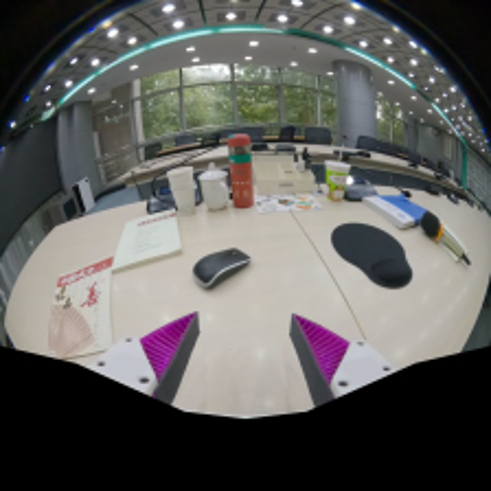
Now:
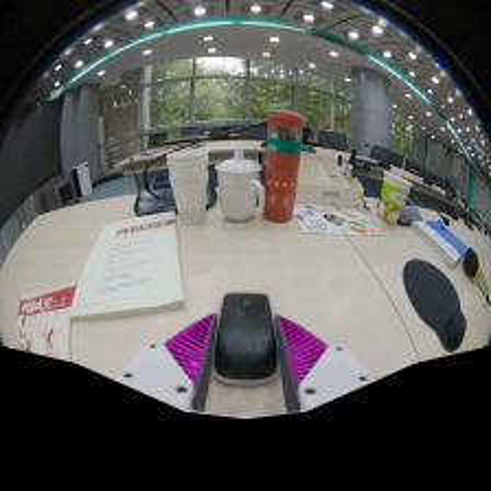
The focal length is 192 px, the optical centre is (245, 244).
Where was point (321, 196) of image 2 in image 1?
[277, 187]
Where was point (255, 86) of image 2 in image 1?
[243, 88]
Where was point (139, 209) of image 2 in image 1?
[150, 209]
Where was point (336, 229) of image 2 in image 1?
[284, 208]
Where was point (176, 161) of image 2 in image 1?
[172, 176]
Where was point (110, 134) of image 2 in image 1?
[106, 149]
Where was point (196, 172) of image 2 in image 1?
[186, 181]
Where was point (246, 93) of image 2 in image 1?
[233, 97]
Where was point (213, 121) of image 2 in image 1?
[204, 128]
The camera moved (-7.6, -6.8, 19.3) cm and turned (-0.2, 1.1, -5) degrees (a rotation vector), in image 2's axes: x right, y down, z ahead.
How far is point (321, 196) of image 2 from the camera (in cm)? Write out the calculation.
In image 1: (277, 187)
Lens distortion: too large to triangulate
Depth by eye ≈ 46.2 cm
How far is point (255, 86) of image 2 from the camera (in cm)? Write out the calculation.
In image 1: (243, 88)
Lens distortion: too large to triangulate
Depth by eye ≈ 372.3 cm
